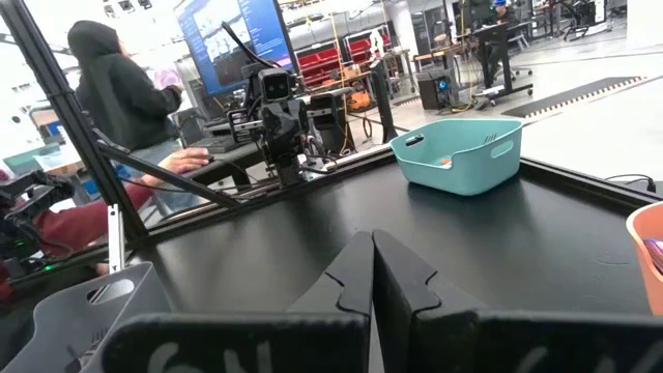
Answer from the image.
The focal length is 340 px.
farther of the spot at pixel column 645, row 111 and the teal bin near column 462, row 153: the spot at pixel column 645, row 111
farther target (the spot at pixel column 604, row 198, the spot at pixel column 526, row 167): the spot at pixel column 526, row 167
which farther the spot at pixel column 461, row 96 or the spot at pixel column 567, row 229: the spot at pixel column 461, row 96
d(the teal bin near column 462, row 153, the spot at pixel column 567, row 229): 16.1 centimeters
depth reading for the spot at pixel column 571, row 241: 35.6 centimeters
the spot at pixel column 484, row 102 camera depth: 424.0 centimeters
